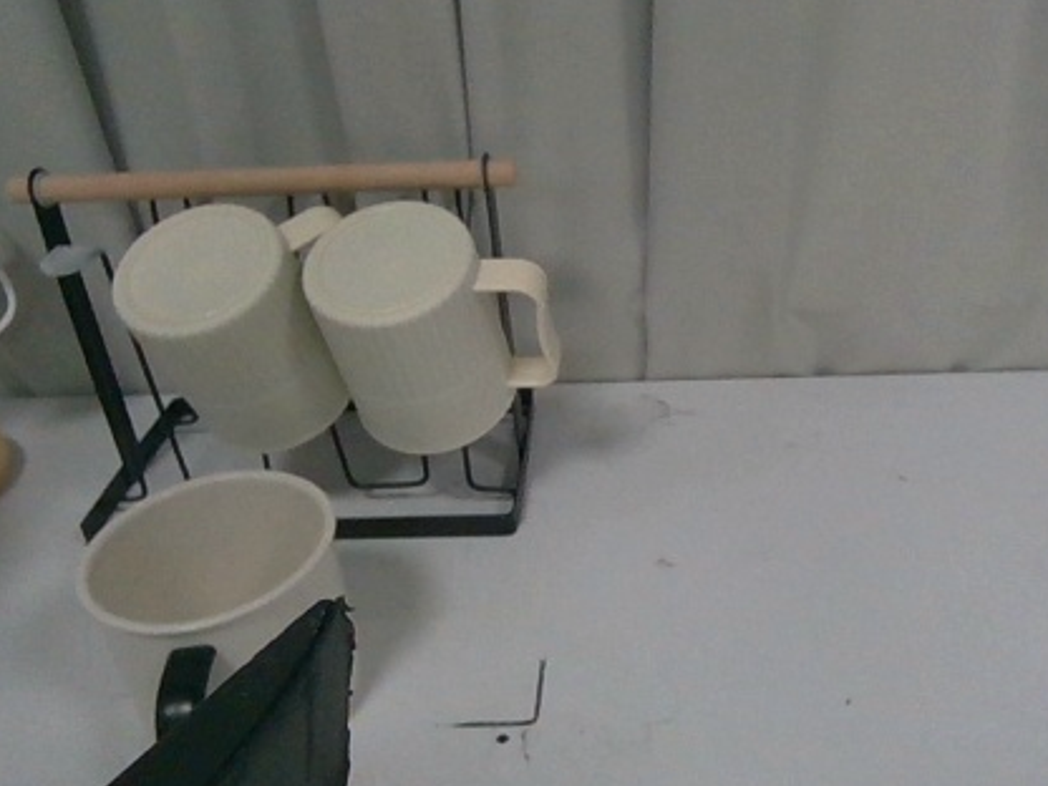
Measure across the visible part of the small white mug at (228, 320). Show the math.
Real span ≈ 11.2 cm
Endpoints: (224, 204), (234, 443)
Span in pixels = √((234 - 224)² + (443 - 204)²) = 239 px
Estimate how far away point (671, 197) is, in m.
0.552
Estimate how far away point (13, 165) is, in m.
0.526
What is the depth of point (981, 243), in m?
0.573
